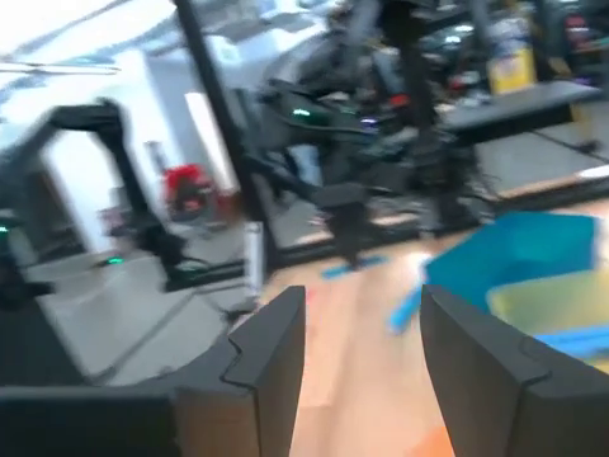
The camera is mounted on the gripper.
A string stretched from point <124, 78> to point <581, 371> would measure 559 centimeters.
A string stretched from point <88, 150> to point <341, 288> would measure 535 centimeters.
A string stretched from point <163, 28> to point <124, 316> would measure 345 centimeters.
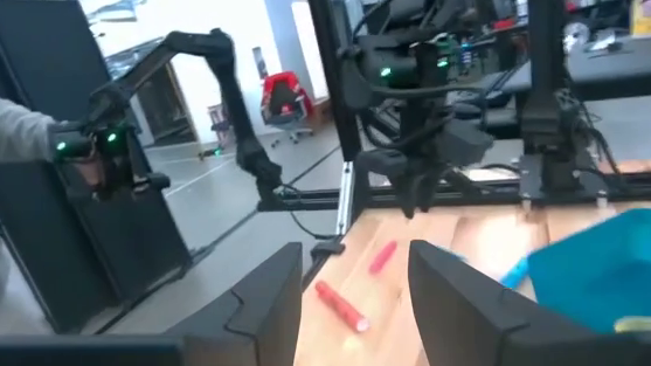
A string stretched from point <289, 261> to point <161, 301> would measure 251 centimeters.
A string stretched from point <513, 347> to point <440, 49> would measure 41 centimeters.
A string stretched from point <0, 32> to point <410, 316> would measure 224 centimeters.
